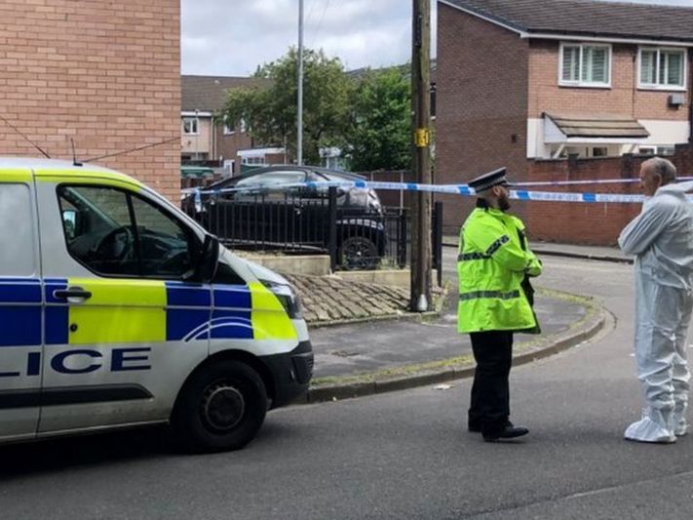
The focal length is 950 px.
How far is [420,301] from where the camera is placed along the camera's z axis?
11.9 metres

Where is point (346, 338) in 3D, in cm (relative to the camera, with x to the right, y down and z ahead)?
(0, 85, 1037)

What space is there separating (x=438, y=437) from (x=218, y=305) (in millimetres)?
1807

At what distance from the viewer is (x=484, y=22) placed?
105ft

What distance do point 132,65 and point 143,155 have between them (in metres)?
0.96

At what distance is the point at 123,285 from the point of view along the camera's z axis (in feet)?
18.7

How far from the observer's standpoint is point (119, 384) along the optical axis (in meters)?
5.71

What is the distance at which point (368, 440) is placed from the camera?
6521mm

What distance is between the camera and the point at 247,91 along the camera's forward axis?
1869 inches

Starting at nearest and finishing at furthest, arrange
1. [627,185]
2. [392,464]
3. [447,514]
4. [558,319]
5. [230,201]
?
[447,514] < [392,464] < [558,319] < [230,201] < [627,185]

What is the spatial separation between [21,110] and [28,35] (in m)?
0.77

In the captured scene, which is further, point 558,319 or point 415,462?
point 558,319

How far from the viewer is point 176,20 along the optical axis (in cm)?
1012

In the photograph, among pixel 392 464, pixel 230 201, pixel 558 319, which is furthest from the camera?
pixel 230 201

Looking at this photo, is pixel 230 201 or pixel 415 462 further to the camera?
pixel 230 201

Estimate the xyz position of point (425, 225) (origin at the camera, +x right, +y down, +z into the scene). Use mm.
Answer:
(971, -420, 11712)

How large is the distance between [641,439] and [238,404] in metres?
2.68

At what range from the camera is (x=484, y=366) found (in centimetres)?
640

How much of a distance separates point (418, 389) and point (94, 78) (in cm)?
474

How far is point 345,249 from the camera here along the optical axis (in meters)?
13.9

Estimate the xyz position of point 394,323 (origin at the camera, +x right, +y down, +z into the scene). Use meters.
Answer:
(0.57, 0.76, 11.32)

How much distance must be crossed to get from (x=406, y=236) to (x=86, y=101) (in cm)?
571

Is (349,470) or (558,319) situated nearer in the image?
(349,470)
